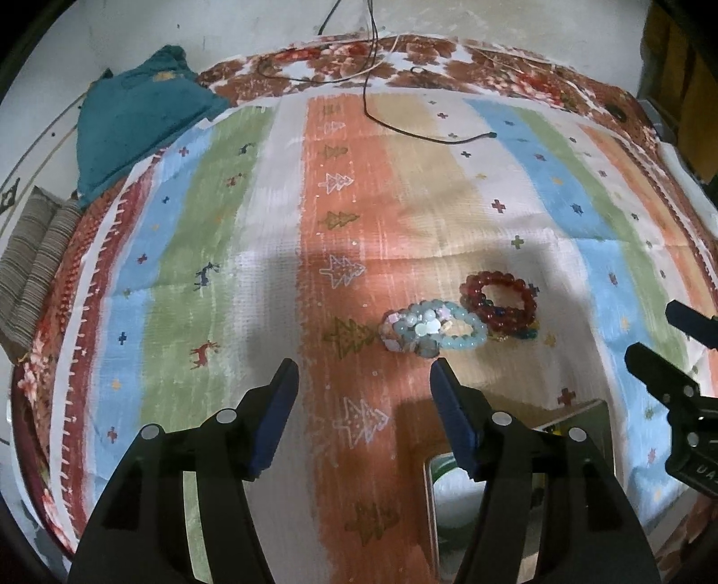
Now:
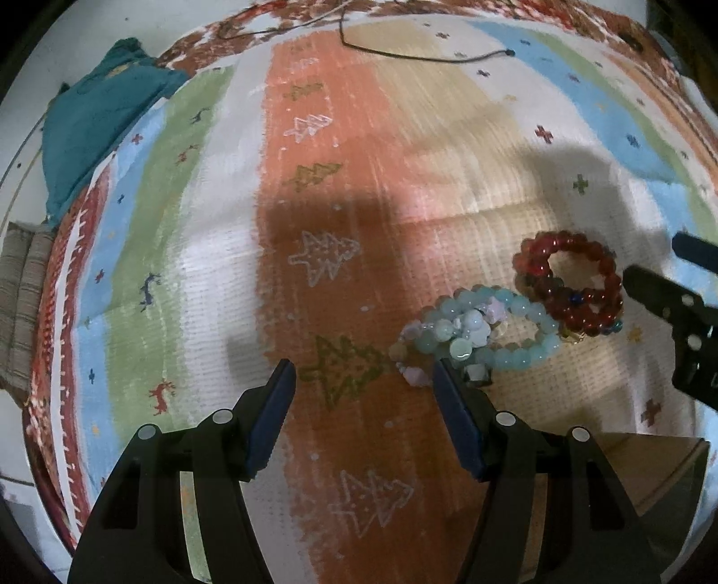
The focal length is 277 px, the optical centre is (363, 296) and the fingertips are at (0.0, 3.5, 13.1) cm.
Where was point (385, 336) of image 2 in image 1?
[376, 321]
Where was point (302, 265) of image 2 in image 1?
[327, 275]
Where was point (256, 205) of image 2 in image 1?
[299, 233]
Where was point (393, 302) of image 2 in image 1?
[382, 303]
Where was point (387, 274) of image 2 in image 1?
[380, 287]
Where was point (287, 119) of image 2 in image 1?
[320, 173]
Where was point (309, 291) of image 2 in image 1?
[332, 290]
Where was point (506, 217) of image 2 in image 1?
[458, 261]
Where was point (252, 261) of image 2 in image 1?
[294, 268]
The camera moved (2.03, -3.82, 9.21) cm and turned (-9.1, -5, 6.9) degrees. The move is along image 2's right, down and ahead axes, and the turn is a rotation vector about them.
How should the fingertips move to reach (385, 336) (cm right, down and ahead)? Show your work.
Same point in image 1: (376, 321)
Lens distortion: small
Without the rotation = (376, 321) rotated by (9.1, 5, -6.9) degrees = (401, 274)
Shift in y = 274 - 336 = -62 px
Pixels from centre = 274 - 296 = -22 px
Depth = (focal length * move down - pixels from centre * move ahead) / shift = (277 * (-3.82) - (-22) * 9.21) / (-62) = (-1058.14 - (-202.62)) / (-62) = -855.52 / (-62) = 13.8 cm
Right of the camera = (x - centre x) * depth / focal length = (385 - 363) * 13.8 / 277 = 1.1 cm
Down from the camera = (y - centre y) * depth / focal length = (336 - 296) * 13.8 / 277 = 2.0 cm
From the fingertips = (right, down, depth) - fingertips = (1.1, 2.0, 13.8) - (0.0, 3.5, 13.1) = (1.1, -1.5, 0.7) cm
Between the fingers? maybe
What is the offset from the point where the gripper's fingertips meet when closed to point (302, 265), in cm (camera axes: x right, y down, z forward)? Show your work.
Same point in image 1: (327, 275)
Lens distortion: small
Without the rotation = (327, 275) rotated by (9.1, 5, -6.9) degrees = (346, 233)
Shift in x = 346 - 302 = 44 px
Pixels from centre = 346 - 363 = -17 px
Depth = (focal length * move right - pixels from centre * move ahead) / shift = (277 * 2.03 - (-17) * 9.21) / 44 = (562.31 - (-156.57)) / 44 = 718.88 / 44 = 16.3 cm
Right of the camera = (x - centre x) * depth / focal length = (302 - 363) * 16.3 / 277 = -3.6 cm
Down from the camera = (y - centre y) * depth / focal length = (265 - 296) * 16.3 / 277 = -1.8 cm
From the fingertips = (right, down, depth) - fingertips = (-3.6, -1.8, 16.3) - (0.0, 3.5, 13.1) = (-3.6, -5.3, 3.2) cm
Between the fingers? no
